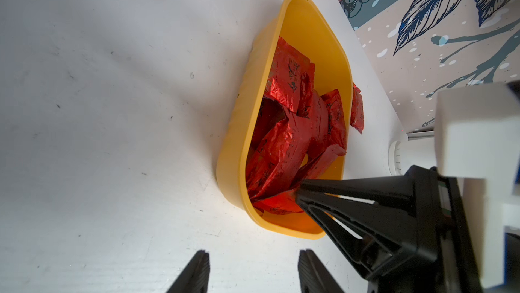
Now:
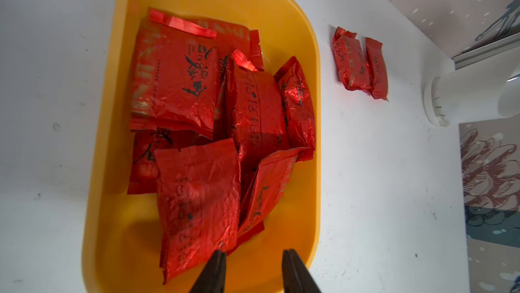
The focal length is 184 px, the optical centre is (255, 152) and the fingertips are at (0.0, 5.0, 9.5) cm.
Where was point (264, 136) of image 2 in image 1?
[320, 131]
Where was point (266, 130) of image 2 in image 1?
[321, 128]
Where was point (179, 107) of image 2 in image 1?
[285, 93]
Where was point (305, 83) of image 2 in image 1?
[341, 107]
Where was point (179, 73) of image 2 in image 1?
[285, 73]
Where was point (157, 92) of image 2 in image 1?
[277, 79]
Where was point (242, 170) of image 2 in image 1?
[309, 145]
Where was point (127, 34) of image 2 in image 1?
[275, 42]
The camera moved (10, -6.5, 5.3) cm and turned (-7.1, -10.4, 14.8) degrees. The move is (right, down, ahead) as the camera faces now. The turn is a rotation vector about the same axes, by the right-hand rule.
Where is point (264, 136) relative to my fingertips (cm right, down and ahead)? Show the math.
Match in image 1: (320, 131)
Lens distortion: small
Corrected for the turn = (320, 131) rotated by (7.1, 10.4, -14.8) degrees = (351, 82)
Shift in x = 351 − 264 = 87 px
Pixels from centre = 351 − 255 = 96 px
Depth = (focal length × move right − pixels from centre × move ahead) ÷ shift = (184 × 10 − 96 × 5.3) ÷ 87 = (1840 − 508.8) ÷ 87 = 1331.2 ÷ 87 = 15.3 cm
Right of the camera = (x − centre x) × depth ÷ focal length = (264 − 255) × 15.3 ÷ 184 = 0.7 cm
Down from the camera = (y − centre y) × depth ÷ focal length = (136 − 152) × 15.3 ÷ 184 = -1.3 cm
From the fingertips = (right, down, depth) − fingertips = (0.7, -1.3, 15.3) − (0.0, 5.0, 9.5) = (0.7, -6.3, 5.8) cm
If I closed now, would that point be between the fingertips? no
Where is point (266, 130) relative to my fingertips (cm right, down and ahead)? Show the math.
Match in image 1: (321, 128)
Lens distortion: small
Corrected for the turn = (321, 128) rotated by (7.1, 10.4, -14.8) degrees = (351, 79)
Shift in x = 351 − 266 = 85 px
Pixels from centre = 351 − 255 = 96 px
Depth = (focal length × move right − pixels from centre × move ahead) ÷ shift = (184 × 10 − 96 × 5.3) ÷ 85 = (1840 − 508.8) ÷ 85 = 1331.2 ÷ 85 = 15.7 cm
Right of the camera ≈ 0.9 cm
Down from the camera ≈ -1.7 cm
From the fingertips = (right, down, depth) − fingertips = (0.9, -1.7, 15.7) − (0.0, 5.0, 9.5) = (0.9, -6.7, 6.2) cm
If I closed now, would that point be between the fingertips? no
